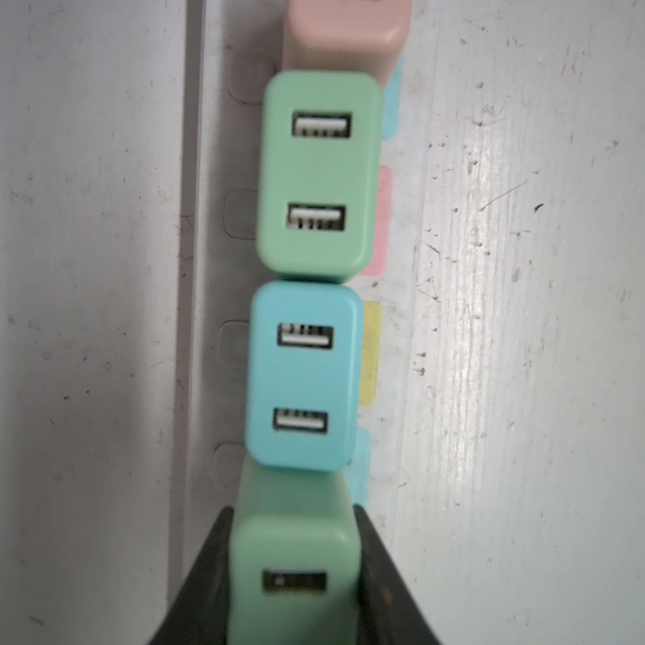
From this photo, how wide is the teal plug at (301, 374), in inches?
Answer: My estimate is 1 in.
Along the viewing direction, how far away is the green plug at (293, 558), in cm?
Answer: The camera is 7 cm from the green plug at (293, 558).
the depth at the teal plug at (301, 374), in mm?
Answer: It's 82 mm away.
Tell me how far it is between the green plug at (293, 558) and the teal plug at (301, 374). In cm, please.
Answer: That's roughly 3 cm.
